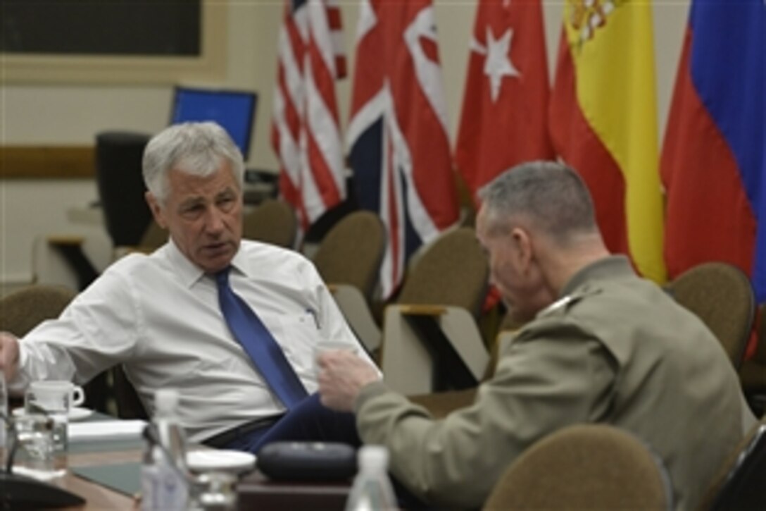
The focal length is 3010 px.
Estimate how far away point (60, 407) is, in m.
5.68
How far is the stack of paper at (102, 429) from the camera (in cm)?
572.3
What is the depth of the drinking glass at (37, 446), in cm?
527.2
